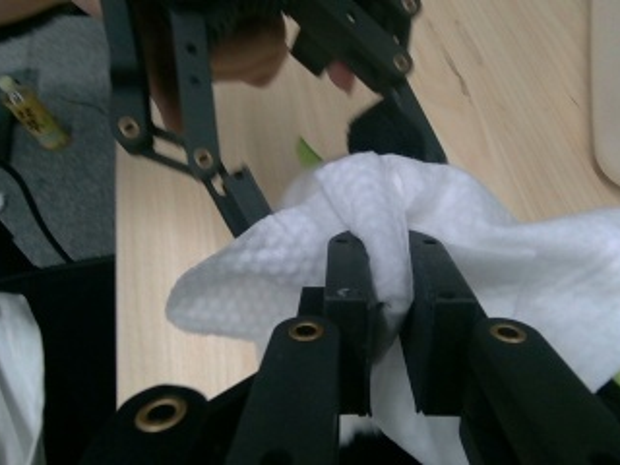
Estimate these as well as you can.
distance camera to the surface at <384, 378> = 3.4 in.
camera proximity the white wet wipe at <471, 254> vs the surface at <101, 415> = The white wet wipe at <471, 254>.
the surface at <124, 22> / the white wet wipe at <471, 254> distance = 4.6 in.
